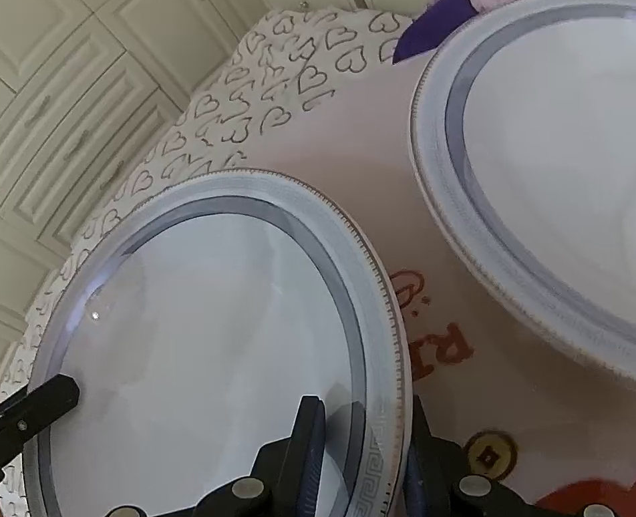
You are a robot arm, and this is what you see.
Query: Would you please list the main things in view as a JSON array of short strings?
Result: ["two plates", "gripper", "tablecloth with heart pattern", "cabinets", "purple object", "round gold-coloured object"]
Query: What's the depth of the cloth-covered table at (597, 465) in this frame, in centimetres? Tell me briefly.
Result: Looks like 9 centimeters.
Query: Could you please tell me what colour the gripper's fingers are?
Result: Black
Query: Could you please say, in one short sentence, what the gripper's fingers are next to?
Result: The gripper's fingers are at the edge of a plate.
